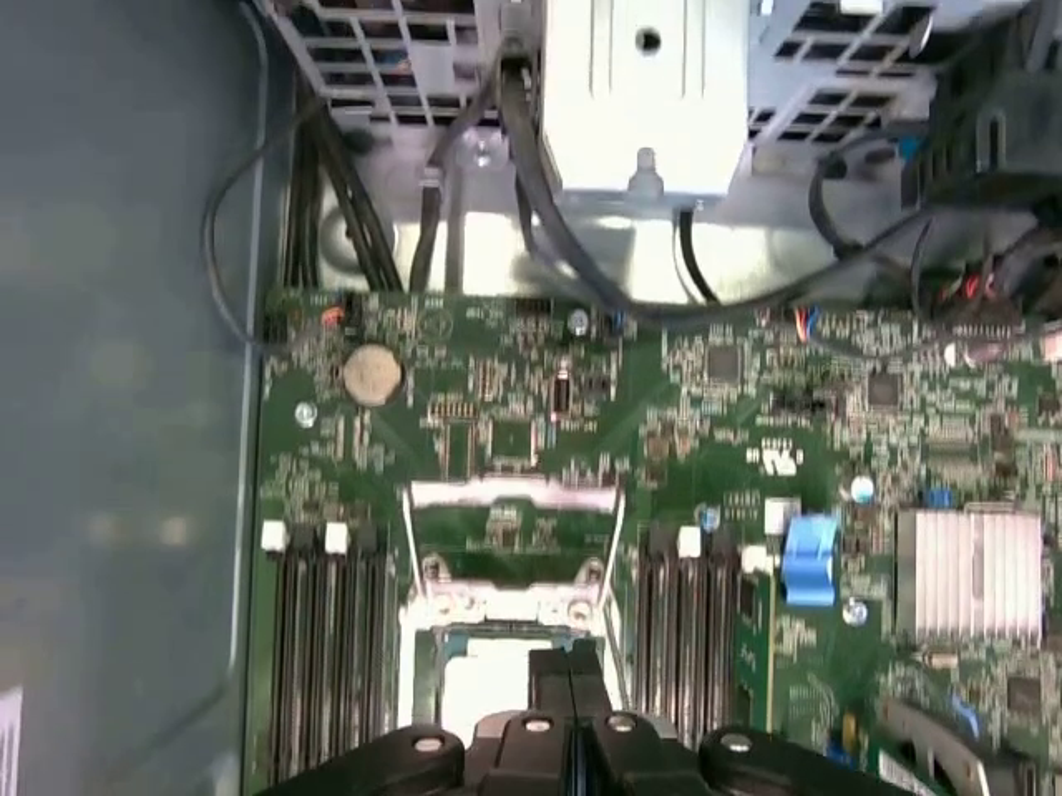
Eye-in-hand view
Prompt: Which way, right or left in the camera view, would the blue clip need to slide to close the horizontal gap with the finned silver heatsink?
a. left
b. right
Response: b

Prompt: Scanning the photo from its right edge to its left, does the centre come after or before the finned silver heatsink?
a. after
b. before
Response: a

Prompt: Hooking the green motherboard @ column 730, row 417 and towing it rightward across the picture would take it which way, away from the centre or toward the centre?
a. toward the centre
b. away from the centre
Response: b

